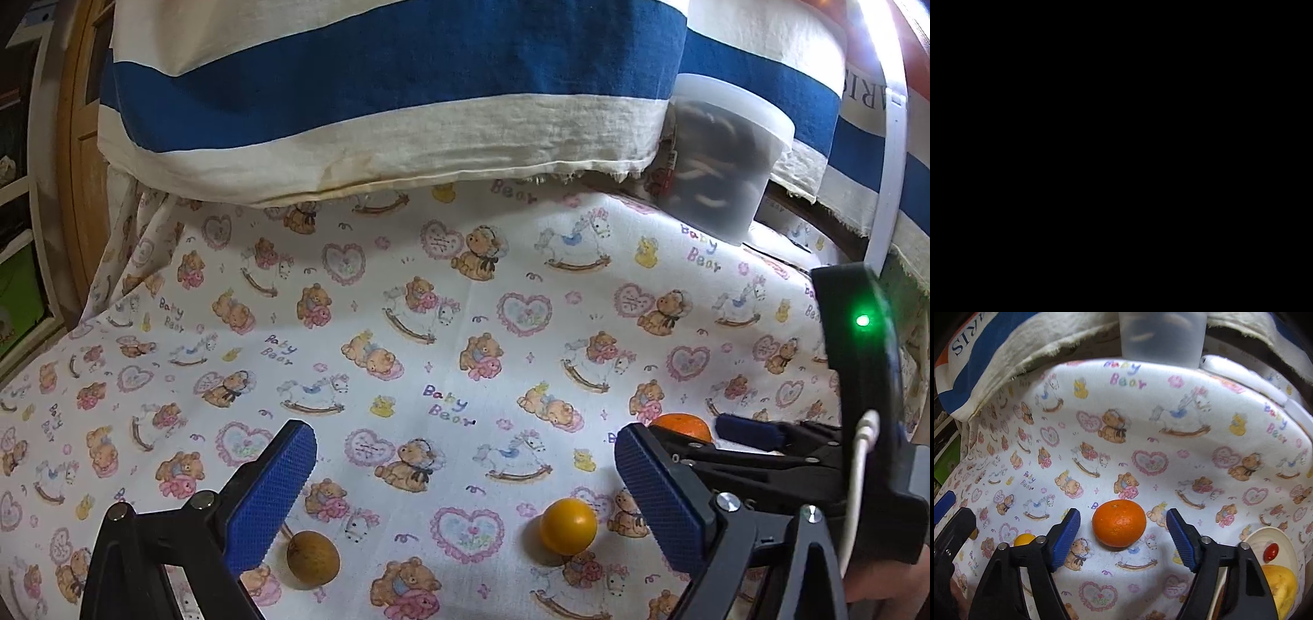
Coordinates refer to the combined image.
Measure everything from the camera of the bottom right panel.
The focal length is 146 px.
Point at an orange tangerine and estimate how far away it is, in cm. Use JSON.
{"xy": [1119, 523], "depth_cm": 11.5}
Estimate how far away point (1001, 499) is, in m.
0.162
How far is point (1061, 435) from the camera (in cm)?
16.1
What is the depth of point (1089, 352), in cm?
11.8
